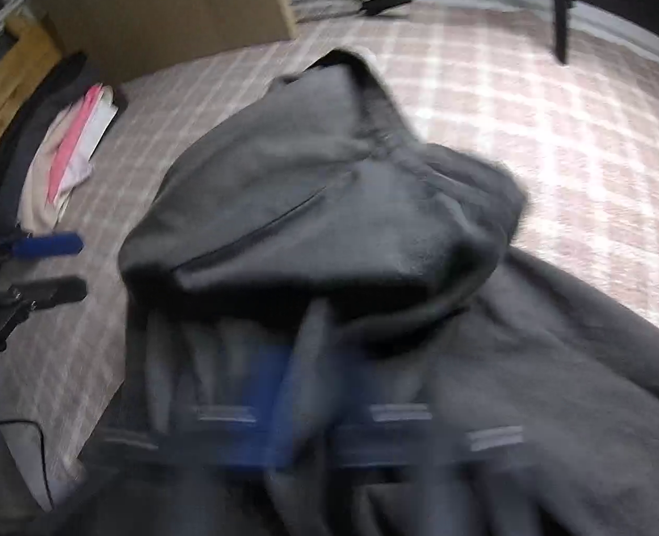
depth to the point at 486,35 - 10in.
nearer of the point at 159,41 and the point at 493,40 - The point at 493,40.
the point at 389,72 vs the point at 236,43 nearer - The point at 389,72.
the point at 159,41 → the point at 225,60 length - 5in.
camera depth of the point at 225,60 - 14in.
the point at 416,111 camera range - 9in.
